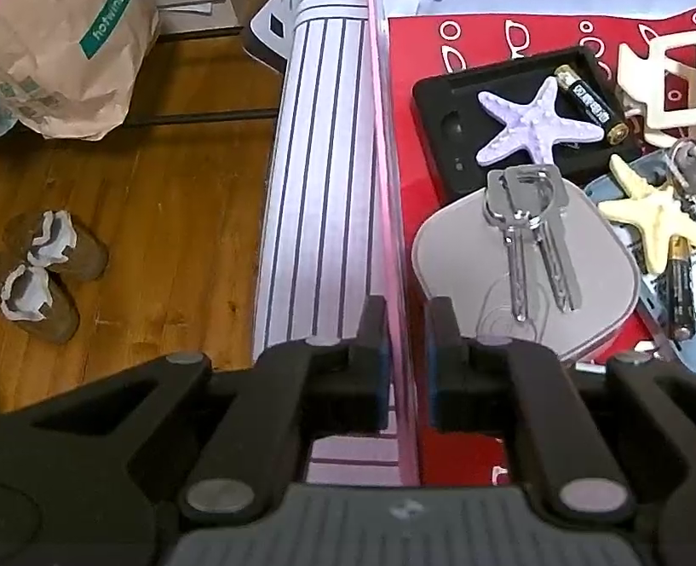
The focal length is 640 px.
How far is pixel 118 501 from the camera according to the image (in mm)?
63

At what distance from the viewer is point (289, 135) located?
30.4 centimetres

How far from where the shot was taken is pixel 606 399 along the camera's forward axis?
8.8 cm

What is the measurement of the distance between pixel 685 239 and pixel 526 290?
68mm

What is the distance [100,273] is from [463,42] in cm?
92.9

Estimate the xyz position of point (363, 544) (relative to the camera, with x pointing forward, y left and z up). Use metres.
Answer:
(0.060, -0.001, -0.026)

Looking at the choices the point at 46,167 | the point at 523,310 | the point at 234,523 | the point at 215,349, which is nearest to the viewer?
the point at 234,523

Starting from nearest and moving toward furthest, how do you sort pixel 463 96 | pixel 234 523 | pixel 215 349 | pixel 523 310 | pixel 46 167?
pixel 234 523 < pixel 523 310 < pixel 463 96 < pixel 215 349 < pixel 46 167

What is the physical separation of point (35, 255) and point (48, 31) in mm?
403

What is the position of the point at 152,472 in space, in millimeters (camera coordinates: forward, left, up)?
(73, 24, -24)

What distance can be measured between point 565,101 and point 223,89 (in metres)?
1.034

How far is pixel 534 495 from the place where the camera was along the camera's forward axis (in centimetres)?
6.6

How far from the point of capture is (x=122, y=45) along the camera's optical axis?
0.931 meters

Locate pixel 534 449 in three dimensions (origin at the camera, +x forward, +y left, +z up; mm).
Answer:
(74, -22, -21)

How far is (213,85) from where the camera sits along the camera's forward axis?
119.8 centimetres

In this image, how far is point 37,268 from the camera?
101.8cm

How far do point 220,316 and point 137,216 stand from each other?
267mm

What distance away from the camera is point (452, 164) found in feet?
0.817

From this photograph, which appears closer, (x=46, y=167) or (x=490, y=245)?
(x=490, y=245)

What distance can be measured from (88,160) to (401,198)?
3.533 ft

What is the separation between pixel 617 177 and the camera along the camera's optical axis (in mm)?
232

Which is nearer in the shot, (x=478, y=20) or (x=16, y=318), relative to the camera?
(x=478, y=20)

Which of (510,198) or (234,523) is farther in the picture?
(510,198)
